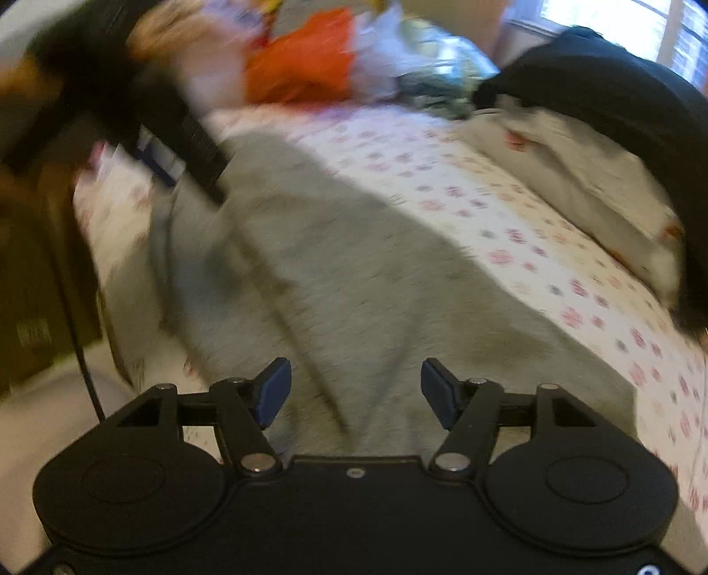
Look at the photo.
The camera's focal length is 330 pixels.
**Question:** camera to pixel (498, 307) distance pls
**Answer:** 9.9 in

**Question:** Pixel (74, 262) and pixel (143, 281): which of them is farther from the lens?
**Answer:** pixel (74, 262)

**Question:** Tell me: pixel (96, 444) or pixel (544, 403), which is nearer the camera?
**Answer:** pixel (96, 444)

